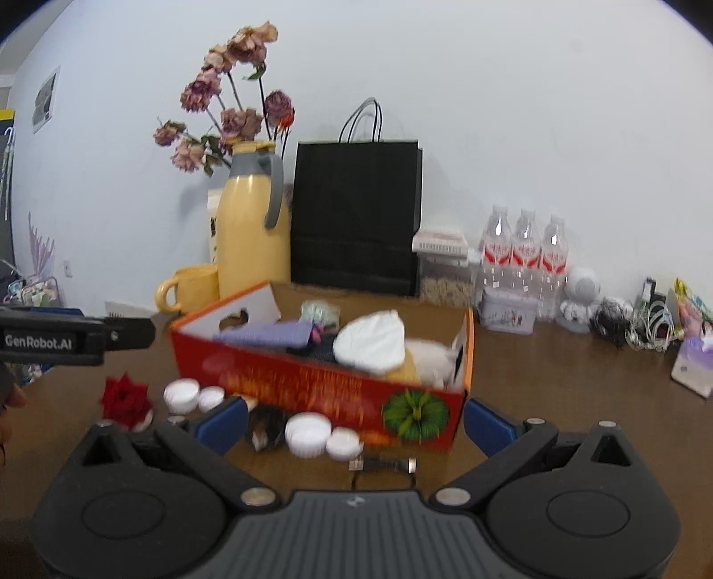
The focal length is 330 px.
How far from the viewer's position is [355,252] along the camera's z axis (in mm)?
631

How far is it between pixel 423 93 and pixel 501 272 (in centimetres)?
42.1

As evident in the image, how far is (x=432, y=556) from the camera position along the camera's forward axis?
0.134 ft

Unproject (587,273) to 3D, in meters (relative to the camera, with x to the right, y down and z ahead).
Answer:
(0.470, -0.098, 0.555)

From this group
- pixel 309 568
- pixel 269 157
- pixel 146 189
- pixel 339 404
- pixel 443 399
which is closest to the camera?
pixel 309 568

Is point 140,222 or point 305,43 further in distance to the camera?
point 140,222

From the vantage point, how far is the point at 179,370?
36.0 centimetres

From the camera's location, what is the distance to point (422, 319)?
18.71 inches

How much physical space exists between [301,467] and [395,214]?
0.467 m

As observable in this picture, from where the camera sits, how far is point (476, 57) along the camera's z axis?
0.513 m

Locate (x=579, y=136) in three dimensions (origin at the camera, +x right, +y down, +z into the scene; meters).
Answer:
(0.476, -0.396, 0.509)

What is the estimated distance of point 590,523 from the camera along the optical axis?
40mm

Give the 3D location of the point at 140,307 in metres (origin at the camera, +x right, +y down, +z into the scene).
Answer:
(-0.796, -0.051, 1.025)

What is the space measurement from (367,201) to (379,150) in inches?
3.93

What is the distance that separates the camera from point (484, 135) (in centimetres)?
57.9

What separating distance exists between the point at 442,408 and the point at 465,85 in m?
0.662

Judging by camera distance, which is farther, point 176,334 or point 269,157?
point 269,157

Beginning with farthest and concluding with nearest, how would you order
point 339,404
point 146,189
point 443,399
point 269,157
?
point 146,189 → point 269,157 → point 339,404 → point 443,399

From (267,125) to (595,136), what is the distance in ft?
2.259

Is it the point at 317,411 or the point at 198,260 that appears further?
the point at 198,260

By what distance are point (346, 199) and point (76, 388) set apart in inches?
22.03

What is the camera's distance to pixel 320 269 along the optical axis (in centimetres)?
66.2

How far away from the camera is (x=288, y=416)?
31.0cm
